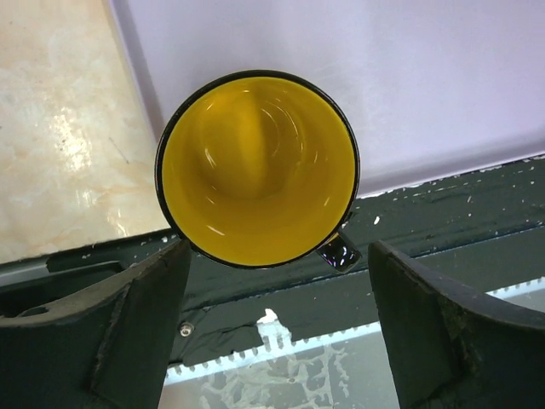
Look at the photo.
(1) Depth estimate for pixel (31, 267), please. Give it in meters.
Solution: 0.227 m
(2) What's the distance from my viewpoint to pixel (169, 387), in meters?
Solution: 0.274 m
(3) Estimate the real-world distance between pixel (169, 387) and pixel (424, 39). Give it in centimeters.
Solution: 32.5 cm
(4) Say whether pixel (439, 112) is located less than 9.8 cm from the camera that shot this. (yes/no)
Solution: no
